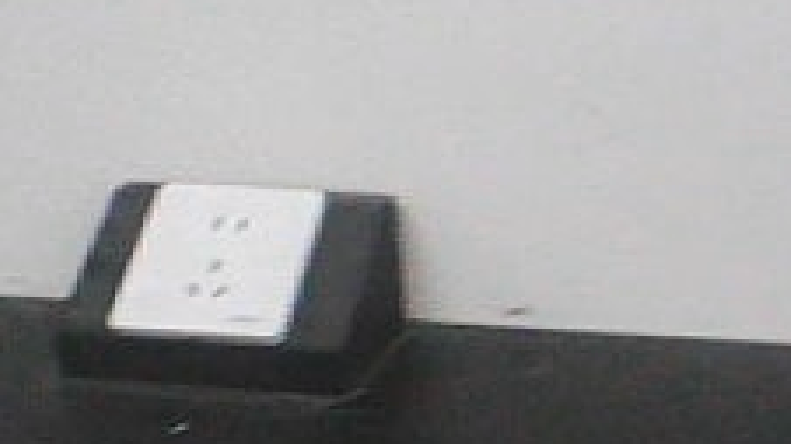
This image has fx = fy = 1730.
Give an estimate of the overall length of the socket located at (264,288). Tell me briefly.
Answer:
The true length of the socket located at (264,288), not its pixel size, is 14.7 cm.
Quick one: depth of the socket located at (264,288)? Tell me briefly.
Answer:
In this image, the depth of the socket located at (264,288) is roughly 79.5 cm.
